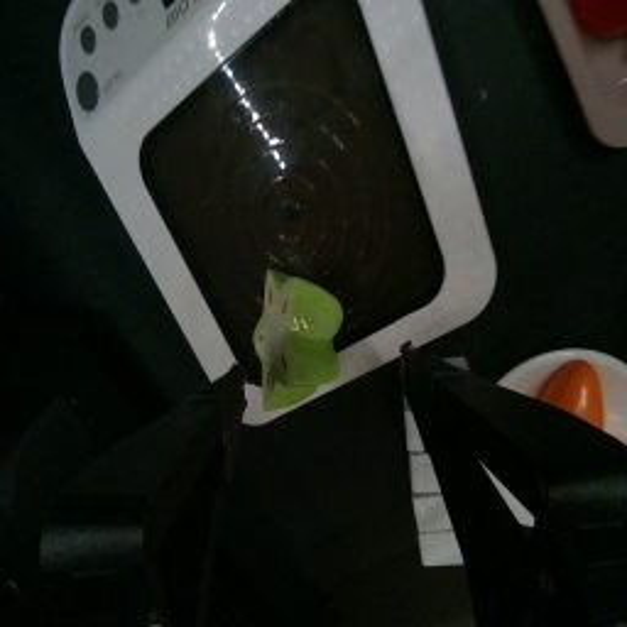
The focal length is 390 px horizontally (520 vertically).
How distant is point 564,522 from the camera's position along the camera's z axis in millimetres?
71

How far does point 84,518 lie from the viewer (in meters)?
0.070

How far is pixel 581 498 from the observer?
71 mm

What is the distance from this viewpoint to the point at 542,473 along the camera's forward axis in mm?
72

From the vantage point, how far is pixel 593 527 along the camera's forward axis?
71 mm

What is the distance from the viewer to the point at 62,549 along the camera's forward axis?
0.225 ft

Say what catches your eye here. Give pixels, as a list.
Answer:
- starfruit [300,336]

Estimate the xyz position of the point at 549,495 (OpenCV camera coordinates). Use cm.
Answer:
(4.4, 2.5, 7.1)

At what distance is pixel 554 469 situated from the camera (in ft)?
0.237

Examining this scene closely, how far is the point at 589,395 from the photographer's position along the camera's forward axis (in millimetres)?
226
